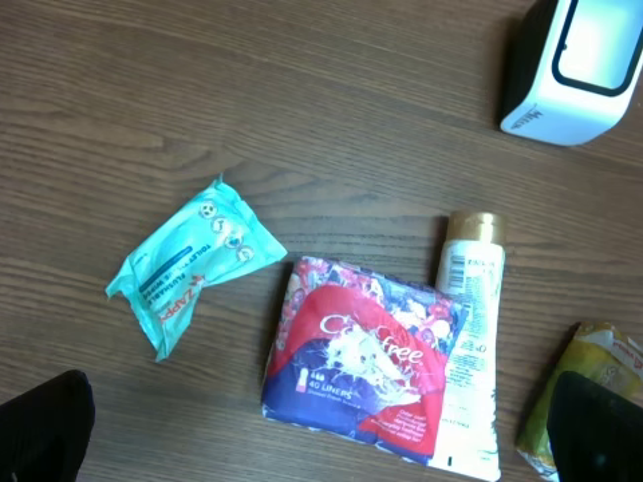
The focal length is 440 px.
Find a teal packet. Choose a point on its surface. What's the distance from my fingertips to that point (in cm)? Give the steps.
Where the fingertips would meet: pixel (307, 397), depth ≈ 9.5 cm
Teal packet: pixel (213, 245), depth ≈ 33.1 cm
Ahead = object depth - fingertip depth = 33.1 - 9.5 = 23.6 cm
Right of the fingertips ≈ -7.3 cm
Down from the fingertips ≈ -3.2 cm
Distance = √(ahead² + right² + down²) = √(23.6² + (-7.3)² + (-3.2)²) = 24.9 cm
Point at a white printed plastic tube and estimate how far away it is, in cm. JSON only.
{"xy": [473, 252], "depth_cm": 34.0}
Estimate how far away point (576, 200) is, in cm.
41.5
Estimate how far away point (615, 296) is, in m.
0.412
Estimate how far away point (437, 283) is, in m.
0.360
